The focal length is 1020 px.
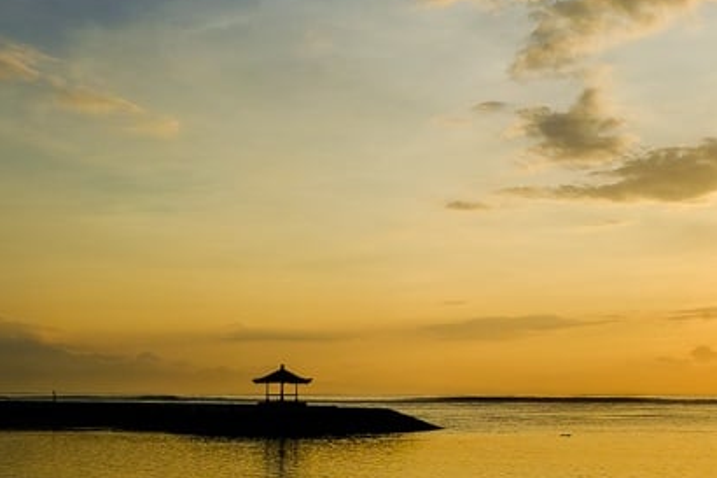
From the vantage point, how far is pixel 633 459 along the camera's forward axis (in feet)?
251

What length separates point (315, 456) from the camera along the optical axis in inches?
3097

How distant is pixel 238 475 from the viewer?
6252 cm

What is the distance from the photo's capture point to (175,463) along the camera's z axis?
7179cm

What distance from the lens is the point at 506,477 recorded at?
61.9 m

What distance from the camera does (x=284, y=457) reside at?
7763 cm
